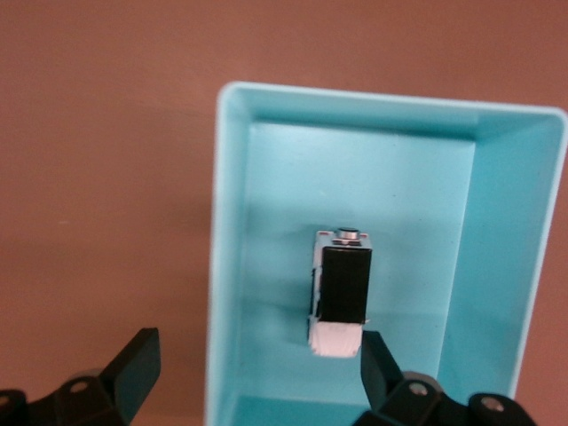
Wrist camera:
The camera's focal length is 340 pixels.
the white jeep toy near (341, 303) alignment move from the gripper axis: Right by 6.0 centimeters, down by 3.4 centimeters.
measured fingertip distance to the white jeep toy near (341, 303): 15.1 centimeters.
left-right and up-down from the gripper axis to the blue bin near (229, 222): Left by 3.4 centimeters, up by 4.0 centimeters.
